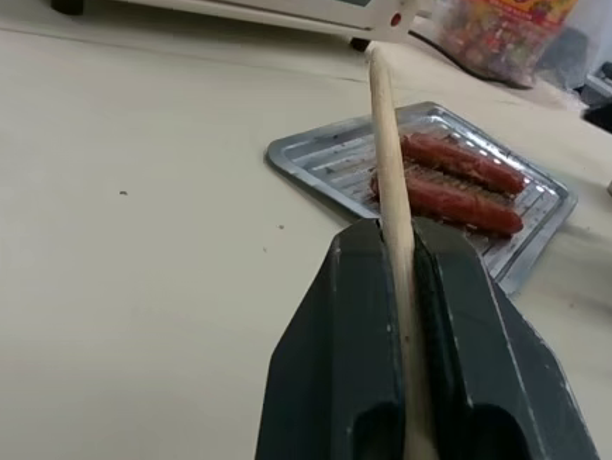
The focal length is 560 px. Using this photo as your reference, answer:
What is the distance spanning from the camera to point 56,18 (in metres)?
0.322

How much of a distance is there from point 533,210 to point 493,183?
0.119 ft

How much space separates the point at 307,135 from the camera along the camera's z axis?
303 mm

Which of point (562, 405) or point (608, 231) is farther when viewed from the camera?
point (608, 231)

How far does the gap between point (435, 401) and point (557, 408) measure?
14mm

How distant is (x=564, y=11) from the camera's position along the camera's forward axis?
616 mm

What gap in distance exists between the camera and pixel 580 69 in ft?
2.255

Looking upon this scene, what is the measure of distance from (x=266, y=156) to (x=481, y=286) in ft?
0.709

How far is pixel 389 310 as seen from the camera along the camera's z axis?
0.220 feet

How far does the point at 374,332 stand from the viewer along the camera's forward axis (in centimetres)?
6.4

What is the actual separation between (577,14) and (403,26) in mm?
281

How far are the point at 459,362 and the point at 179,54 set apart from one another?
0.322 metres

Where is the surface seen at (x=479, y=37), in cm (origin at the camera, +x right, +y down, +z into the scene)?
(21.2, -23.9, 66.2)

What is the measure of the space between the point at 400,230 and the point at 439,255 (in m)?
0.012

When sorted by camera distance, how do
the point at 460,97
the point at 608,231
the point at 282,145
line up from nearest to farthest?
the point at 282,145 → the point at 608,231 → the point at 460,97

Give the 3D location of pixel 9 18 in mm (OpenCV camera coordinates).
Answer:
(-158, -113, 301)

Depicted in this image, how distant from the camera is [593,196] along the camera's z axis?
0.442 m

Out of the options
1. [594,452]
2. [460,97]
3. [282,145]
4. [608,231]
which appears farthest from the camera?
[460,97]

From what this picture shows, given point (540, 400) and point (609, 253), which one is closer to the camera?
point (540, 400)

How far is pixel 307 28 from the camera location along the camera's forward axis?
438 mm

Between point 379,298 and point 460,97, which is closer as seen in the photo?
point 379,298

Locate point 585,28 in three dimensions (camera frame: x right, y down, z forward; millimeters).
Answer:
(346, -250, 651)

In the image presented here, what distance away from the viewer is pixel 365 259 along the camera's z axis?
0.075 metres
